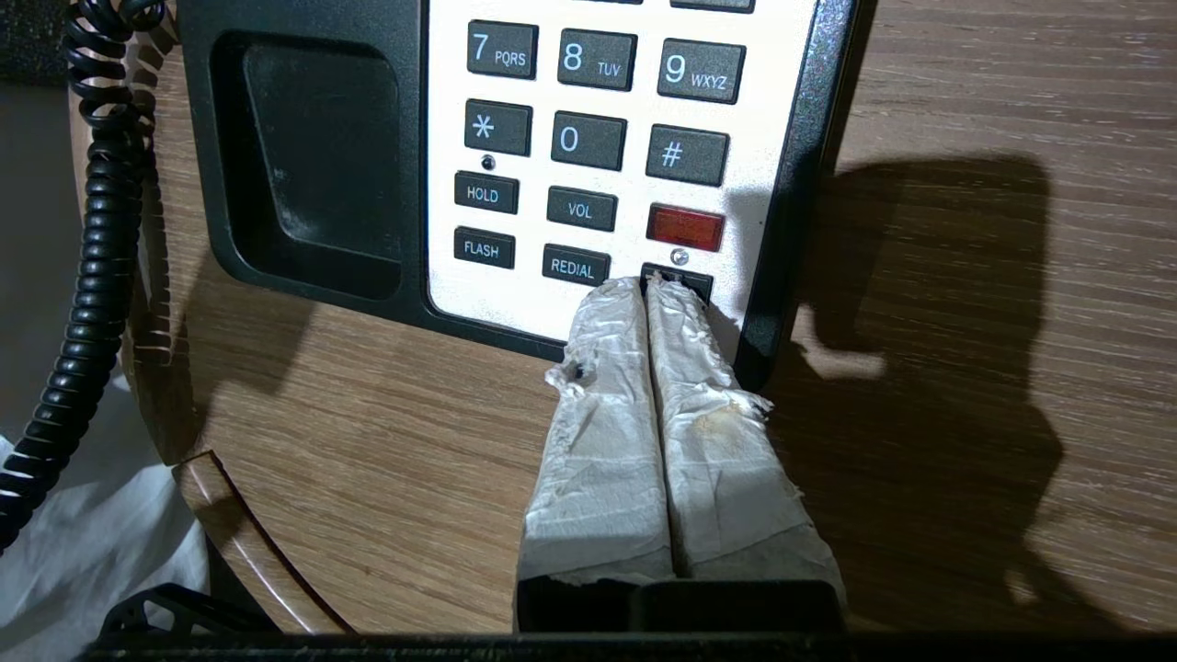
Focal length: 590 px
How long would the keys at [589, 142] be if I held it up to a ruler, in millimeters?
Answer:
14mm
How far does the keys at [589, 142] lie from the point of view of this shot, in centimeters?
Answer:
11.3cm
